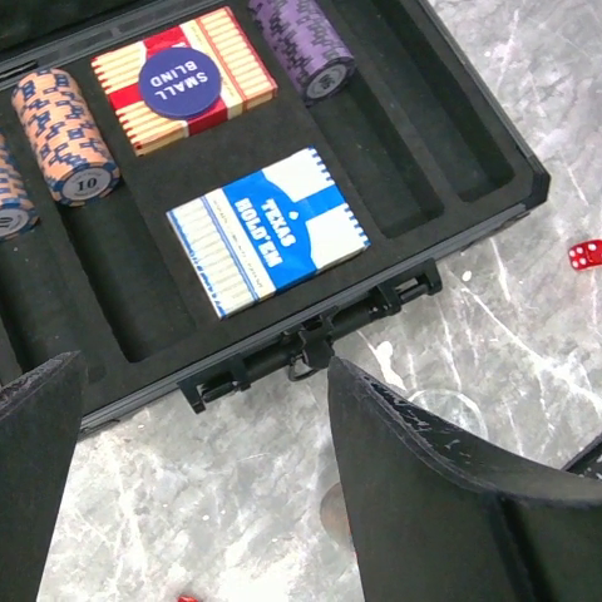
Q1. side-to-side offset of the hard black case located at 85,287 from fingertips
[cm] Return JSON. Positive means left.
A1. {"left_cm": 7.1}

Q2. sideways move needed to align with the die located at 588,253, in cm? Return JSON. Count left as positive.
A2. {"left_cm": -25.4}

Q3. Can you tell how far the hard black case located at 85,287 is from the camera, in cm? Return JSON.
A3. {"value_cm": 29.1}

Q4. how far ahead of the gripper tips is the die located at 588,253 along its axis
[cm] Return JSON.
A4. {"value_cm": 18.3}

